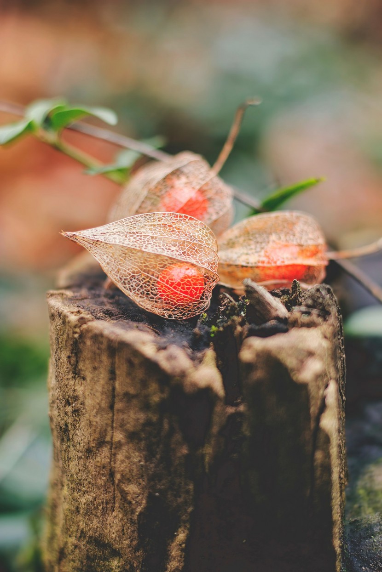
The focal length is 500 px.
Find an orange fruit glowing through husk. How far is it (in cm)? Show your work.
Location: (287, 269)
Endpoints: (258, 271), (321, 251)
Span in the image = sqrt((321 - 258)**2 + (271 - 251)**2) = 66 px
Actual span ~ 1.9 cm
Depth = focal length * actual span / span in the image = 500 * 1.9 / 66 = 14.4 cm
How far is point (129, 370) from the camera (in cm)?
11.1
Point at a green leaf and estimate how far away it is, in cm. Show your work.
Location: (124, 161)
Endpoints: (88, 174), (164, 139)
Span in the image = sqrt((164 - 88)**2 + (174 - 139)**2) = 84 px
Actual span ~ 3.2 cm
Depth = focal length * actual span / span in the image = 500 * 3.2 / 84 = 19.0 cm
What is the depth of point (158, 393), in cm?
10.9
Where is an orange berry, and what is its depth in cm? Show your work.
Location: (185, 202)
Endpoints: (162, 198), (208, 207)
Span in the image = sqrt((208 - 162)**2 + (207 - 198)**2) = 47 px
Actual span ~ 1.4 cm
Depth = focal length * actual span / span in the image = 500 * 1.4 / 47 = 14.9 cm
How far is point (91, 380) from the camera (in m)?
0.12
